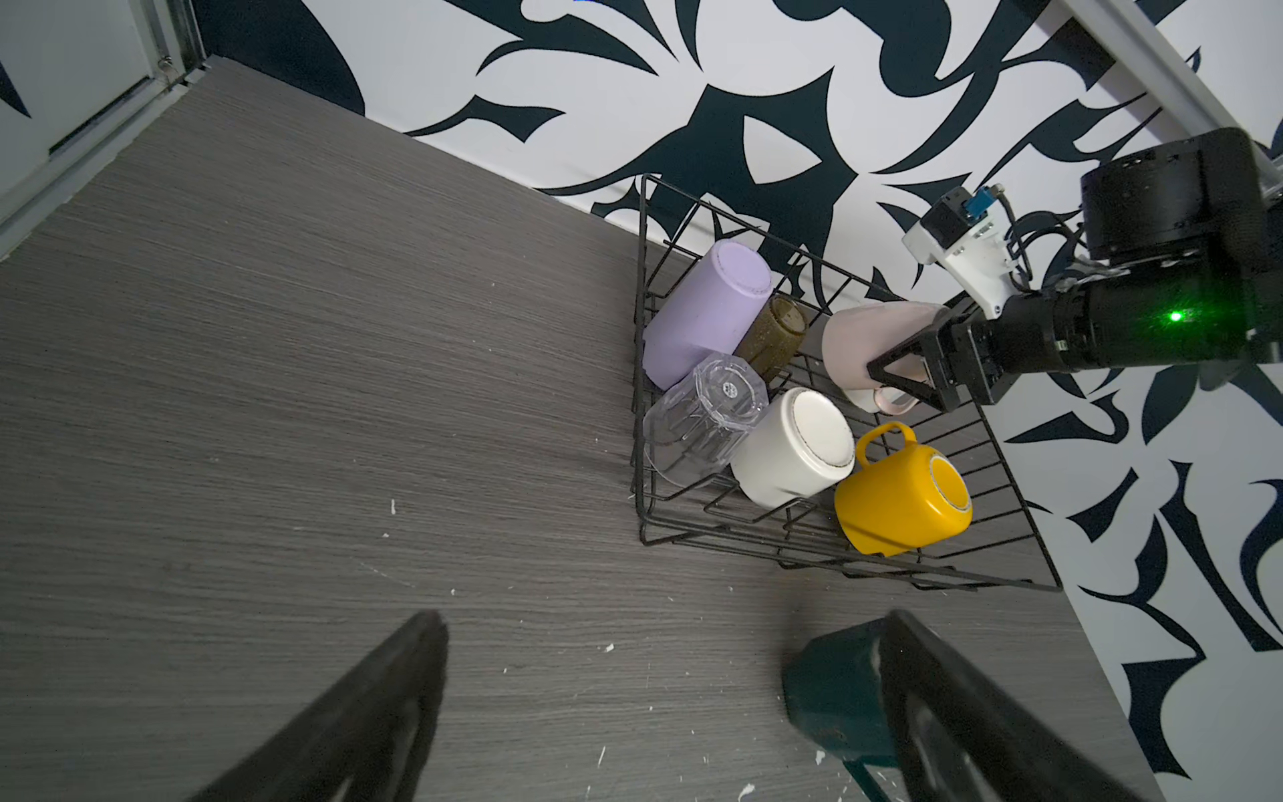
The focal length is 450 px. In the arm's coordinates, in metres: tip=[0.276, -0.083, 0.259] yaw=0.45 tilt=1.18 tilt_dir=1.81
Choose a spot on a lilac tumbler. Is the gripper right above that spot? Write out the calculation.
Lilac tumbler: at (715, 305)
Going straight down, the gripper lands at: (468, 721)
Error right in the image: about 0.111 m
Error up in the image: about 0.255 m
Image right, in the arm's axes = (cos(yaw), sin(yaw)) = (cos(0.45), sin(0.45)) = (0.900, 0.435)
Image up, in the arm's axes = (-sin(yaw), cos(yaw)) = (-0.435, 0.900)
Move = error right * image right + error up * image up = 0.111 * (0.900, 0.435) + 0.255 * (-0.435, 0.900) = (-0.011, 0.278) m
New position = tip + move = (0.276, -0.083) + (-0.011, 0.278) = (0.265, 0.195) m
Distance to move = sqrt((-0.011)^2 + 0.278^2) = 0.278 m
Lined up (within 0.02 m)? 0.278 >= 0.02, so no
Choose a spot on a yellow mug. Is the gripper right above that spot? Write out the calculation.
Yellow mug: at (902, 505)
Going straight down, the gripper lands at: (468, 721)
Error right in the image: about 0.325 m
Error up in the image: about 0.149 m
Image right, in the arm's axes = (cos(yaw), sin(yaw)) = (cos(0.45), sin(0.45)) = (0.900, 0.435)
Image up, in the arm's axes = (-sin(yaw), cos(yaw)) = (-0.435, 0.900)
Move = error right * image right + error up * image up = 0.325 * (0.900, 0.435) + 0.149 * (-0.435, 0.900) = (0.228, 0.275) m
New position = tip + move = (0.276, -0.083) + (0.228, 0.275) = (0.504, 0.192) m
Distance to move = sqrt(0.228^2 + 0.275^2) = 0.357 m
Lined up (within 0.02 m)? 0.357 >= 0.02, so no
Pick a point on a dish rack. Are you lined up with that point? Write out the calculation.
Dish rack: at (701, 516)
Going straight down, the gripper lands at: (468, 721)
Error right in the image: about 0.173 m
Error up in the image: about 0.150 m
Image right, in the arm's axes = (cos(yaw), sin(yaw)) = (cos(0.45), sin(0.45)) = (0.900, 0.435)
Image up, in the arm's axes = (-sin(yaw), cos(yaw)) = (-0.435, 0.900)
Move = error right * image right + error up * image up = 0.173 * (0.900, 0.435) + 0.150 * (-0.435, 0.900) = (0.090, 0.210) m
New position = tip + move = (0.276, -0.083) + (0.090, 0.210) = (0.366, 0.127) m
Distance to move = sqrt(0.090^2 + 0.210^2) = 0.228 m
Lined up (within 0.02 m)? 0.228 >= 0.02, so no
